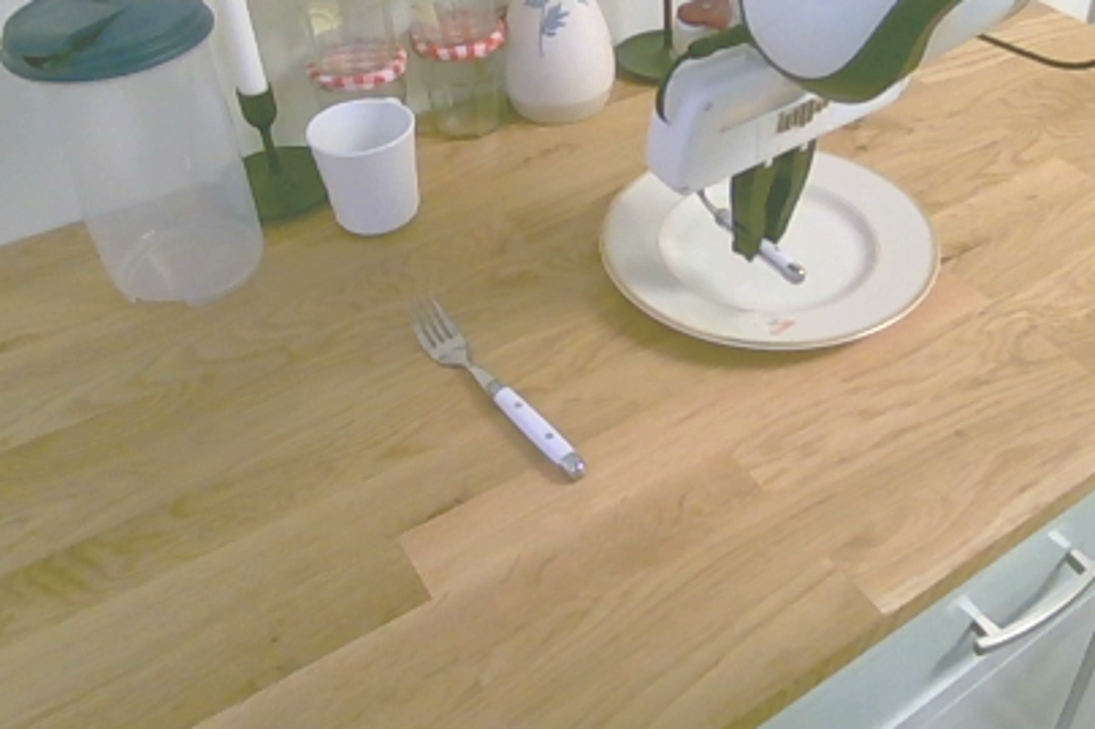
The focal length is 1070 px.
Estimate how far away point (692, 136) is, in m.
0.604
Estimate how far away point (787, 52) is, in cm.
47.0
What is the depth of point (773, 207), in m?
0.713
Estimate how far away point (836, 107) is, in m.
0.675
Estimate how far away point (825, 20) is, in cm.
44.7
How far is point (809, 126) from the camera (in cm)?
66.9
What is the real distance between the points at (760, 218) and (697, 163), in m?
0.105
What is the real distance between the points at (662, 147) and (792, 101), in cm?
8.8
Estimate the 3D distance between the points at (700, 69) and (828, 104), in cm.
11.0
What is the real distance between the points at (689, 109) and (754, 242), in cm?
16.6
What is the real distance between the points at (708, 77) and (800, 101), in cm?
8.0
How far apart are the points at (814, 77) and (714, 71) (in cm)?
13.7
